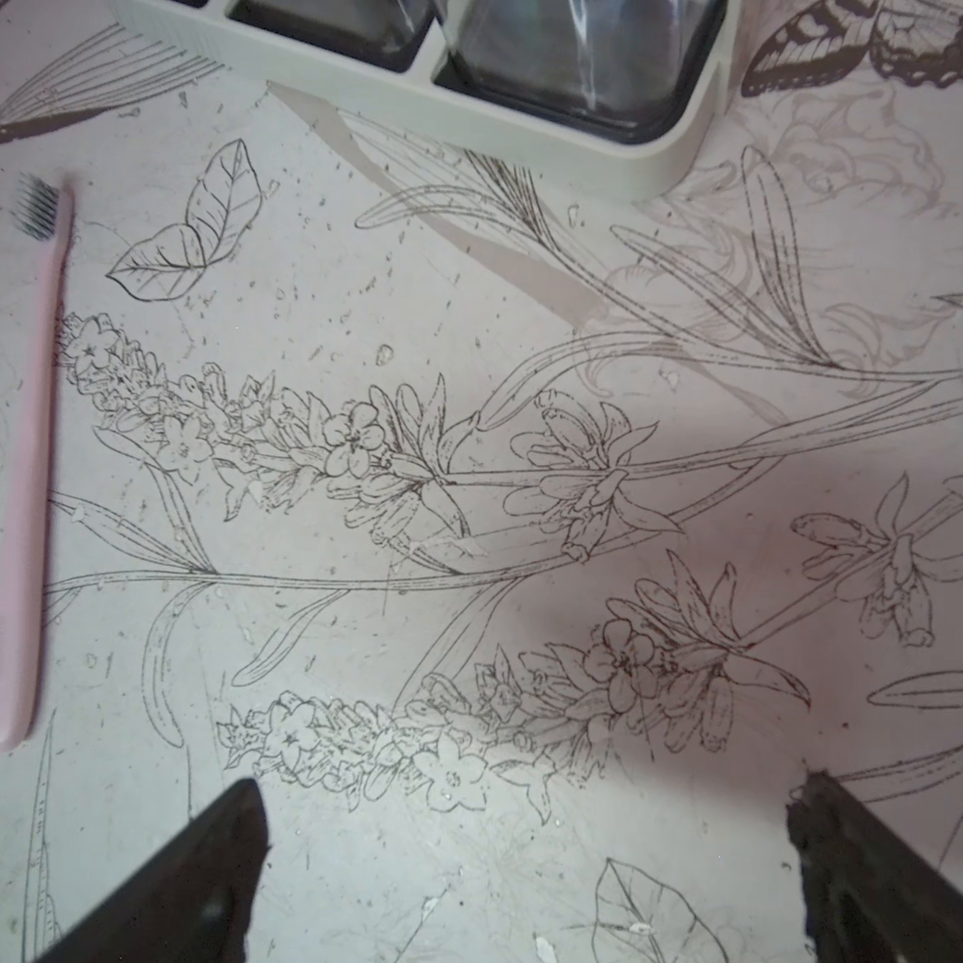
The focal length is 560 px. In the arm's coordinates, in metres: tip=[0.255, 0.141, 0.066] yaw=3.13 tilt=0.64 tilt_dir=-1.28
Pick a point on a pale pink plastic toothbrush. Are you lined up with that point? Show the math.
Pale pink plastic toothbrush: pixel (44, 210)
Going straight down, the gripper lands at: (579, 725)
Gap right in the image ≈ -0.186 m
Gap up in the image ≈ 0.155 m
Image right, in the arm's axes = (cos(yaw), sin(yaw)) = (cos(3.13), sin(3.13)) = (-1.000, 0.012)
Image up, in the arm's axes = (-sin(yaw), cos(yaw)) = (-0.012, -1.000)
Move = gap right · image right + gap up · image up = -0.186 · (-1.000, 0.012) + 0.155 · (-0.012, -1.000) = (0.184, -0.157) m
Target = tip + move = (0.255, 0.141) + (0.184, -0.157) = (0.439, -0.016) m
Distance to move = √(0.184² + (-0.157)²) = 0.242 m
Lined up (within 0.02 m)? 0.242 ≥ 0.02, so no
